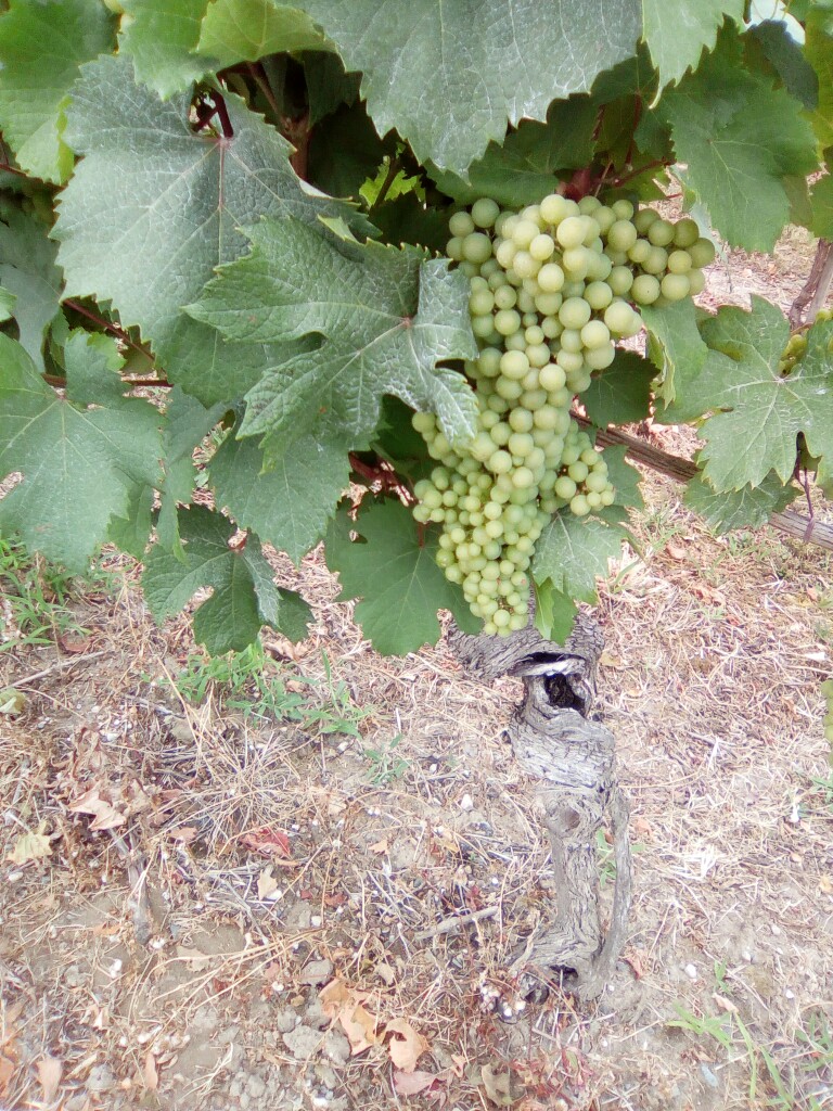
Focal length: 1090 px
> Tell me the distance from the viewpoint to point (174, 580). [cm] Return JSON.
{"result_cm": 74.4}
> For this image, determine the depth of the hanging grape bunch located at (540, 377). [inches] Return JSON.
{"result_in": 20.6}
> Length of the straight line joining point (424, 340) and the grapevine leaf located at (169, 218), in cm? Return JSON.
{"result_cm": 13.0}
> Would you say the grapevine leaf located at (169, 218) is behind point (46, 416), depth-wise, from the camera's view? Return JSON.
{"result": false}
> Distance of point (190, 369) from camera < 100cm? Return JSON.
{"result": true}
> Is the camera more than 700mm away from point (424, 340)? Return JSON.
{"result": false}
